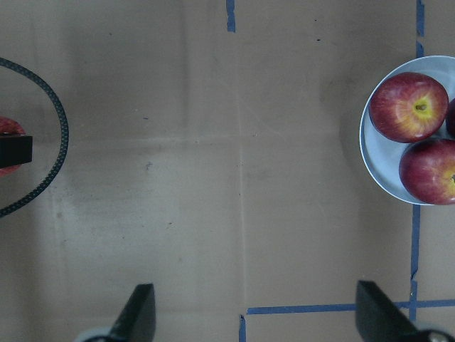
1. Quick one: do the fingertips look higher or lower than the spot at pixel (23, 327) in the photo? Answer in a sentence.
In the photo, the fingertips appear higher than the spot at pixel (23, 327).
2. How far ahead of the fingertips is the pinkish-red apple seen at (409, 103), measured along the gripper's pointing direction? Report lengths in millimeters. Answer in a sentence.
Ignoring sideways offset, the pinkish-red apple seen at (409, 103) is ahead of the fingertips along the gripper's axis by 205 mm.
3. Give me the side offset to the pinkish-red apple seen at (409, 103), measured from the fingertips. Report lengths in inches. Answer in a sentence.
Laterally, the pinkish-red apple seen at (409, 103) lies away from the gripper tips by 7.0 in right.
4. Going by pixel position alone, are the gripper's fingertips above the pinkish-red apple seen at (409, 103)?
No.
